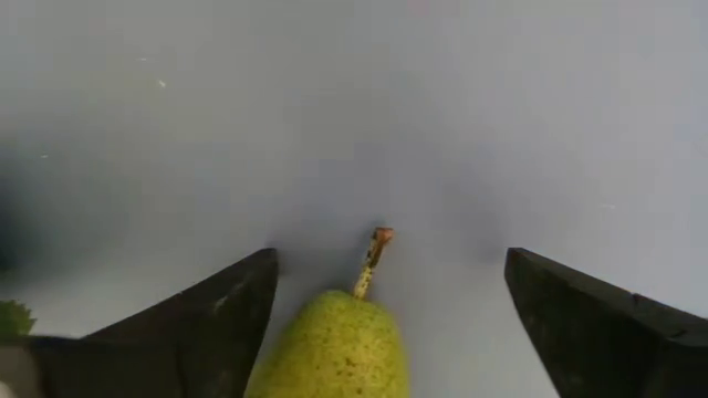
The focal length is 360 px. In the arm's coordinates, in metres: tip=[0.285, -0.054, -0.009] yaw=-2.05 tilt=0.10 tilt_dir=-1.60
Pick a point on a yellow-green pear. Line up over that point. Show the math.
Yellow-green pear: at (333, 354)
Going straight down, the gripper lands at: (390, 261)
Offset right in the picture ≈ -0.018 m
Offset up in the picture ≈ -0.018 m
Picture right, in the arm's axes = (cos(yaw), sin(yaw)) = (cos(-2.05), sin(-2.05)) = (-0.461, -0.887)
Picture up, in the arm's axes = (-sin(yaw), cos(yaw)) = (0.887, -0.461)
Move = offset right * picture right + offset up * picture up = -0.018 * (-0.461, -0.887) + (-0.018) * (0.887, -0.461) = (-0.008, 0.024) m
Target = tip + move = (0.285, -0.054) + (-0.008, 0.024) = (0.277, -0.030) m
Length of the move = sqrt((-0.008)^2 + 0.024^2) = 0.025 m
Lined up already (within 0.02 m)? 0.025 >= 0.02, so no
